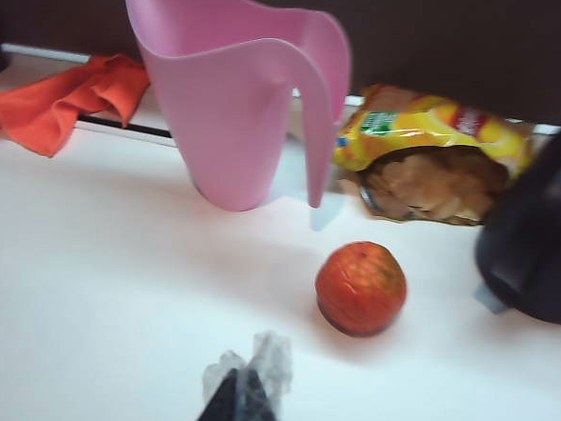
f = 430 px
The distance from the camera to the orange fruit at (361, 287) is 32.9 cm.
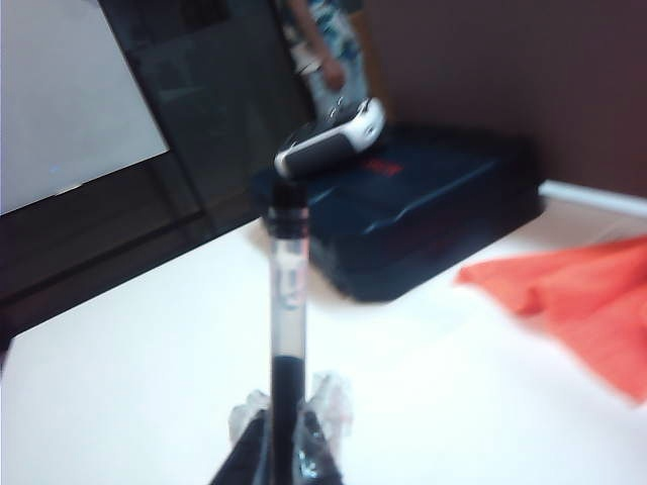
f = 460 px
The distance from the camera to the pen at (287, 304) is 9.9 cm.
